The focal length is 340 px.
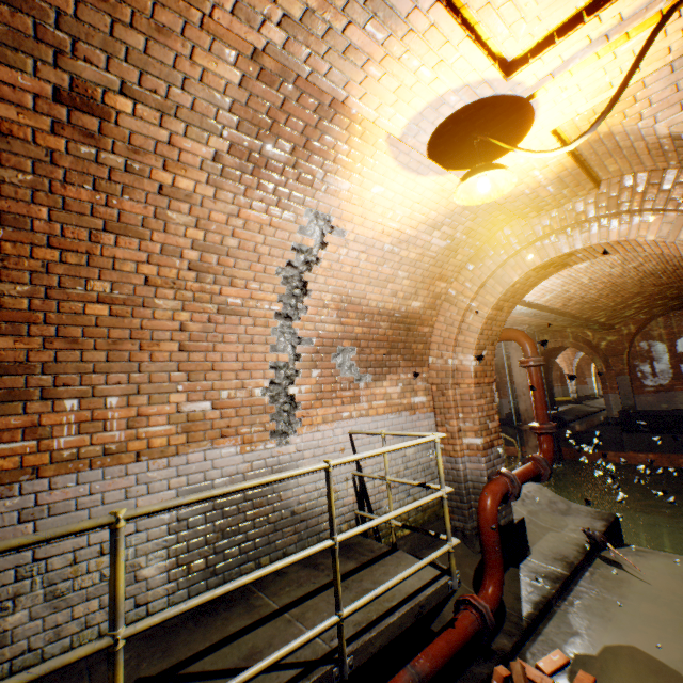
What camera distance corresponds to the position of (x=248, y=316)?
137 inches

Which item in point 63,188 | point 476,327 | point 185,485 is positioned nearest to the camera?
point 63,188

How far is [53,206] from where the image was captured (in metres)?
2.32

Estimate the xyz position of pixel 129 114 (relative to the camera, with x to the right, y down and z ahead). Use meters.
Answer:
(-1.37, -1.46, 2.20)

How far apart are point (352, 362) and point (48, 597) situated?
134 inches

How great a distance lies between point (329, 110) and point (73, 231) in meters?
2.07

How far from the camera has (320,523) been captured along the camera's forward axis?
3.89 meters

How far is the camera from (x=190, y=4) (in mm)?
1771

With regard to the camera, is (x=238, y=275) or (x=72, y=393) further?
(x=238, y=275)

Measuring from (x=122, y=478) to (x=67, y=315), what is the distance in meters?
1.35

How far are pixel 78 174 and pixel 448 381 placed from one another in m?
4.92

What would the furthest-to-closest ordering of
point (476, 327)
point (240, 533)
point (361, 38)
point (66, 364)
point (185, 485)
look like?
point (476, 327)
point (240, 533)
point (185, 485)
point (66, 364)
point (361, 38)

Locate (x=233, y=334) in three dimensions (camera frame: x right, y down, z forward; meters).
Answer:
(-1.09, -0.07, 3.43)

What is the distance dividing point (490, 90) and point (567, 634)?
5183mm

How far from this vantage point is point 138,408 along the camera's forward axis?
2.89 metres

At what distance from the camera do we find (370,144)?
2973 millimetres

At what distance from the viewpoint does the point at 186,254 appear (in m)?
2.94

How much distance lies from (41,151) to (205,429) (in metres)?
2.37

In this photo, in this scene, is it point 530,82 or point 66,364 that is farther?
point 66,364

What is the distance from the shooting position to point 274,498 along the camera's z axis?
3.58 m

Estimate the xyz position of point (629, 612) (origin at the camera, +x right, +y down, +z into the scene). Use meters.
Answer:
(3.24, 3.04, 3.84)

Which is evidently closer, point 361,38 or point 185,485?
point 361,38

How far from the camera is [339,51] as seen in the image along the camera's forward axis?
2080 mm
